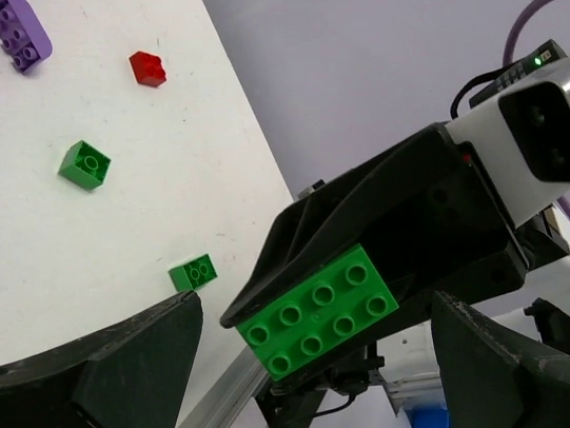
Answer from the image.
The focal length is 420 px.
After a pan to centre the green lego located at (193, 275) that stops halfway, on which side of centre does the green lego located at (193, 275) remain, left or right?
Answer:
left
Is it wrong to say that the green lego located at (193, 275) sits right of the green brick located at (345, 297) from the camera's point of view?
Answer:
yes
Someone says the green brick located at (345, 297) is farther from the camera than the green lego located at (193, 275). Are they right?
Answer:
no
